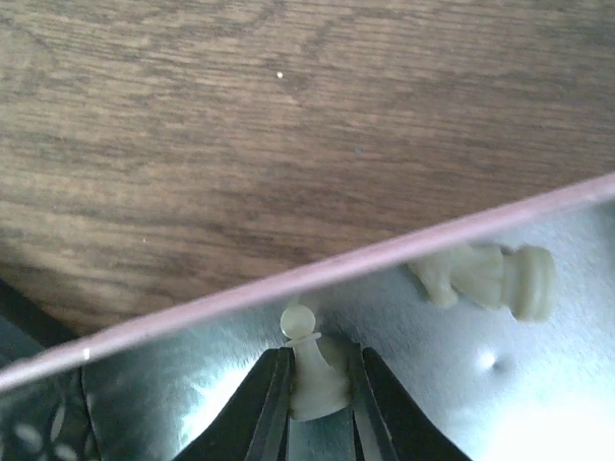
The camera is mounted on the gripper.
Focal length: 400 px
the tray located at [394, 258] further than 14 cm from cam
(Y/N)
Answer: N.
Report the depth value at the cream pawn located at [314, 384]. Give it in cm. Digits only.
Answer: 9.0
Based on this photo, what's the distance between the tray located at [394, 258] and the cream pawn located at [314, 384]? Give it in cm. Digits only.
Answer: 3.7
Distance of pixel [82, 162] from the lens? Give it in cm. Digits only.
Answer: 11.1
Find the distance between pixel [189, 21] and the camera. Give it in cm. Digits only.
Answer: 11.2
